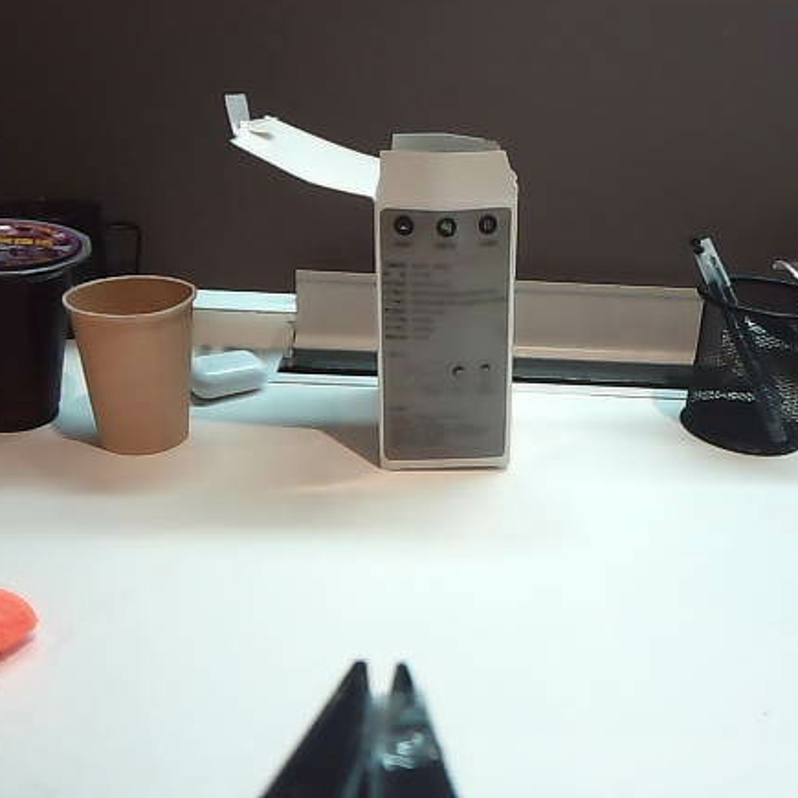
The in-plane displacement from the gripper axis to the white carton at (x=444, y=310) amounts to 3 mm to the left and 123 mm down.
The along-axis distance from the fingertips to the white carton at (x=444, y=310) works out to 358 mm.
